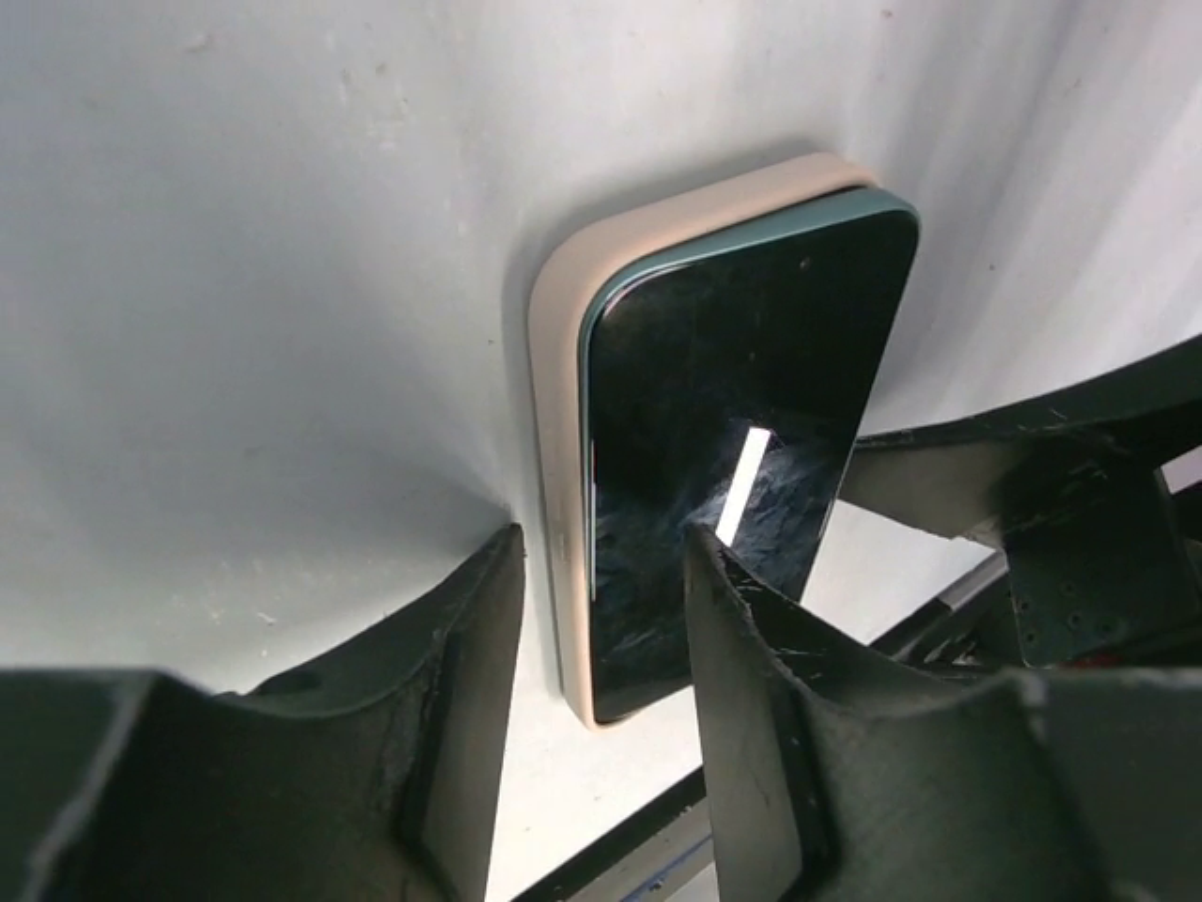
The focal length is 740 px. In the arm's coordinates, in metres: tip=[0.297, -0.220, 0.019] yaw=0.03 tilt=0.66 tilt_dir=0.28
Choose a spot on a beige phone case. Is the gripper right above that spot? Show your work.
Beige phone case: at (556, 470)
Spot straight below the gripper: (598, 544)
Error right in the image ≈ -0.004 m
Error up in the image ≈ 0.018 m
Image right, in the arm's axes = (cos(yaw), sin(yaw)) = (cos(0.03), sin(0.03)) = (1.000, 0.030)
Image up, in the arm's axes = (-sin(yaw), cos(yaw)) = (-0.030, 1.000)
Move = error right × image right + error up × image up = -0.004 × (1.000, 0.030) + 0.018 × (-0.030, 1.000) = (-0.005, 0.018) m
Goal = tip + move = (0.297, -0.220) + (-0.005, 0.018) = (0.292, -0.202) m
Distance to move = √((-0.005)² + 0.018²) = 0.019 m
Lined up (within 0.02 m)? 0.019 < 0.02, so yes
